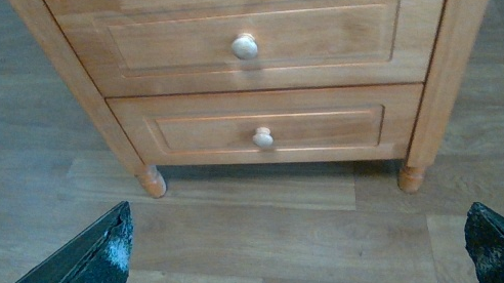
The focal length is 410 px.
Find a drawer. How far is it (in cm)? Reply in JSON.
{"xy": [353, 123], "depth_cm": 51.2}
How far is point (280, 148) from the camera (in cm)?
56.4
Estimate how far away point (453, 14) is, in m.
0.376
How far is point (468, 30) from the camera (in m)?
0.389
